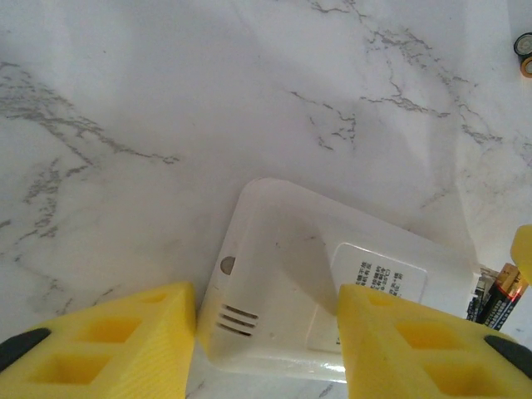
Where is the white remote control at (291,274) relative to my fingertips, in my own frame (mm)? -> 6 mm right, 11 mm up and 2 mm back to reach the white remote control at (291,274).
